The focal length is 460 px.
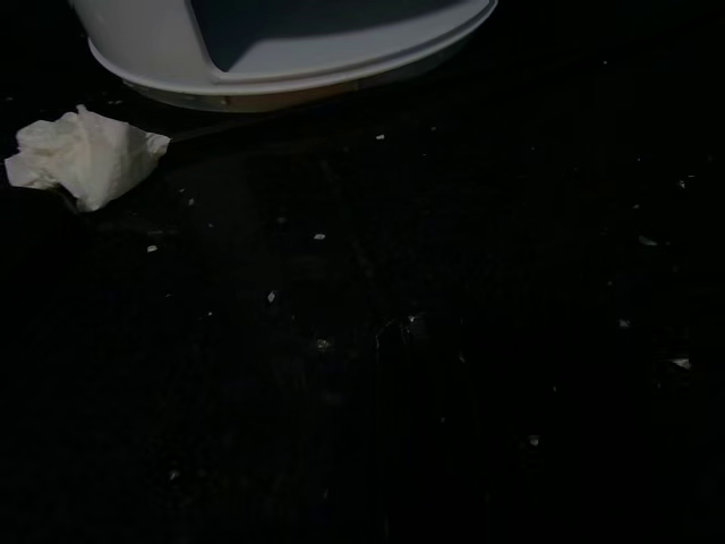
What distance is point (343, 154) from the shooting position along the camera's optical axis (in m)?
0.231

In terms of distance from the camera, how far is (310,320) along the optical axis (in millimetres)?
172

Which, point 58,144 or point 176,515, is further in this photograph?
point 58,144

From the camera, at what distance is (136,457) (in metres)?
0.142

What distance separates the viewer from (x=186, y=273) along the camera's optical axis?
0.627 ft

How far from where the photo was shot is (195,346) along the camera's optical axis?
168 mm

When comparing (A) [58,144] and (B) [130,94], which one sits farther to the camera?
(B) [130,94]

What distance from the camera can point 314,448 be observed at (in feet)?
0.459

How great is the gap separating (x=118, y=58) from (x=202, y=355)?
0.210m

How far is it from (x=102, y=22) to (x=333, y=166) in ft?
0.530

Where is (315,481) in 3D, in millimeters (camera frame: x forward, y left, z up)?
(134, 14, -62)

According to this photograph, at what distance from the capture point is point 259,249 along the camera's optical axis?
0.645ft

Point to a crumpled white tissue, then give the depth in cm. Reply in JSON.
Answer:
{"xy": [85, 159], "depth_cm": 21.5}

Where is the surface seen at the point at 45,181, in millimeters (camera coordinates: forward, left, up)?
(223, 155, 42)

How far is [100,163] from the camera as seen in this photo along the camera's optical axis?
0.214 meters

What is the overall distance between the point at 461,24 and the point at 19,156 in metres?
0.250

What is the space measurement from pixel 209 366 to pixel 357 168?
0.116 metres

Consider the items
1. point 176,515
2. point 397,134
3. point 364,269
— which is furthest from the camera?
point 397,134
